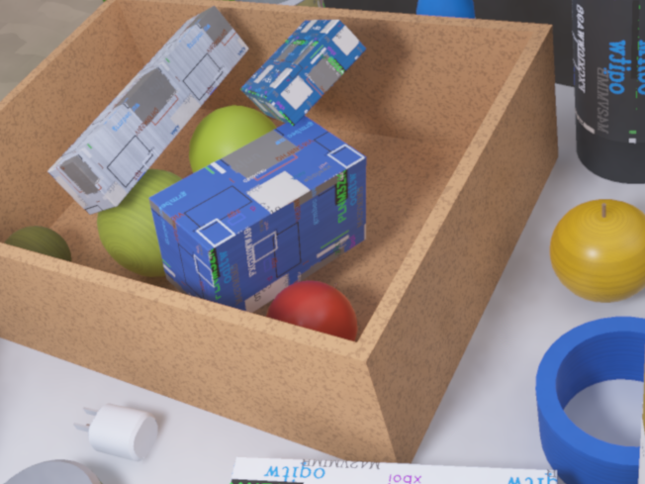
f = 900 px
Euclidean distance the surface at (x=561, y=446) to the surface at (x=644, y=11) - 27 centimetres
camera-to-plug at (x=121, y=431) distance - 58 centimetres
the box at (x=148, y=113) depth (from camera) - 65 centimetres
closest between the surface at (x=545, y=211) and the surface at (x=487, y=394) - the surface at (x=487, y=394)
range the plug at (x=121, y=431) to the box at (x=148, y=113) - 23 centimetres
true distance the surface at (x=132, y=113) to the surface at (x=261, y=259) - 16 centimetres
